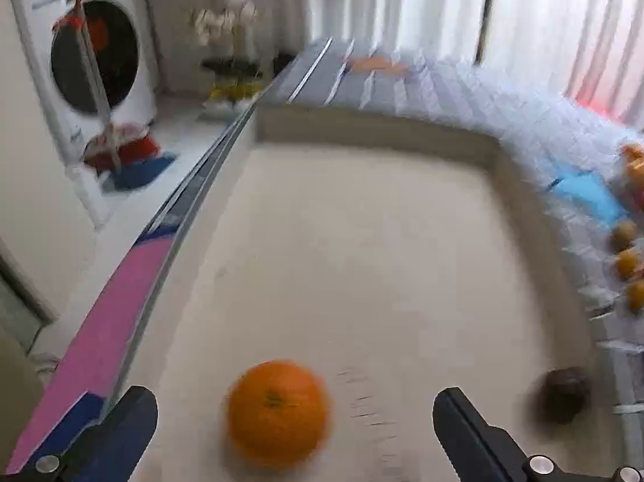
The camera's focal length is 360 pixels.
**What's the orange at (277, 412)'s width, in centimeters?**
approx. 3.5 cm

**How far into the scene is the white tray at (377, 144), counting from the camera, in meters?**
approx. 0.258 m

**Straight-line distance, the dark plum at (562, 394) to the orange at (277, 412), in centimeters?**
approx. 12.9 cm

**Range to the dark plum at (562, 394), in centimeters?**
approx. 12.3 cm

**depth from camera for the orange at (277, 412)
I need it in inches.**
approx. 4.2 in

